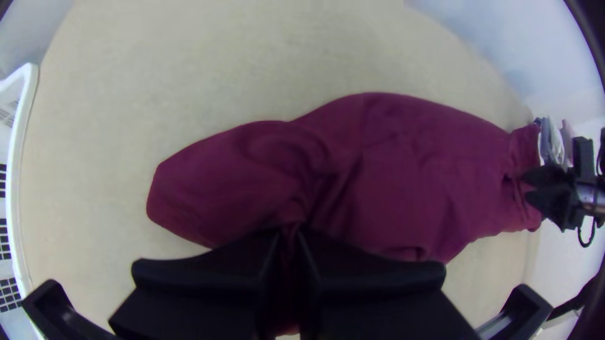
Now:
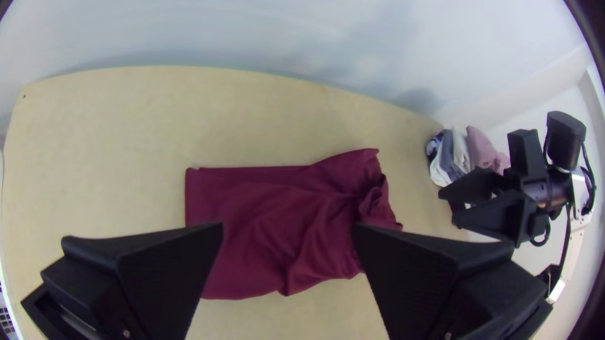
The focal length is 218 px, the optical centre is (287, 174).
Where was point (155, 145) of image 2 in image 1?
[341, 48]
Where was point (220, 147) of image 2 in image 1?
[415, 74]
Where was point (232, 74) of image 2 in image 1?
[399, 3]
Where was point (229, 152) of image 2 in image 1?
[424, 83]
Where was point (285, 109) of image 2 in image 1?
[452, 55]
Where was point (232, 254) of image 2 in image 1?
[439, 214]
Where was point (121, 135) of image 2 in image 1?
[281, 24]
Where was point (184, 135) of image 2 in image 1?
[375, 47]
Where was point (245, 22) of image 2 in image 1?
out of view
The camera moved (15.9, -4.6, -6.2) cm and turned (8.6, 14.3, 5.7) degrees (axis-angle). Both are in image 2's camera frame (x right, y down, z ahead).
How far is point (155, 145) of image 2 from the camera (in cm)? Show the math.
Match in image 1: (341, 48)
Lens distortion: too large to triangulate
Estimated depth ~ 23.7 cm
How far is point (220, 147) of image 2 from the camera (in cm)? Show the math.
Match in image 1: (415, 74)
Lens distortion: too large to triangulate
Estimated depth ~ 27.6 cm
